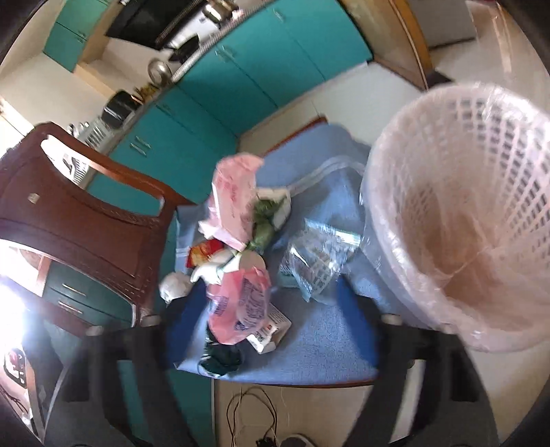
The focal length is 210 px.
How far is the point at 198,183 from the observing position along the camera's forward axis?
110.9cm

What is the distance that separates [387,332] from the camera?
0.073 metres

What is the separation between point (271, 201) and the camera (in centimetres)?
28.4

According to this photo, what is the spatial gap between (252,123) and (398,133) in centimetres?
154.6

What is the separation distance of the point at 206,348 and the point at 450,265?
1.197 ft

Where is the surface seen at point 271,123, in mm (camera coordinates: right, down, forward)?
(-10, -763, 1491)

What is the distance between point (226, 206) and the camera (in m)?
0.277

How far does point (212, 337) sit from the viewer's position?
9.09 inches

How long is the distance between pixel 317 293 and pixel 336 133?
262mm

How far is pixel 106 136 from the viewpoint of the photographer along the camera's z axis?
0.741 m

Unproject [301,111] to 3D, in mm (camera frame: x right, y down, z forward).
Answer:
(201, -764, 1303)

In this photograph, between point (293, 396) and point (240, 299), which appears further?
point (293, 396)

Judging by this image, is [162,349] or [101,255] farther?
[101,255]

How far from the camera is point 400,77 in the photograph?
0.862 m

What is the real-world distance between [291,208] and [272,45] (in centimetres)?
133.9

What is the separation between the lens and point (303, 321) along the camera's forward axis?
219 mm

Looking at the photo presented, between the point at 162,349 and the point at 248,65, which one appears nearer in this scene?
the point at 162,349
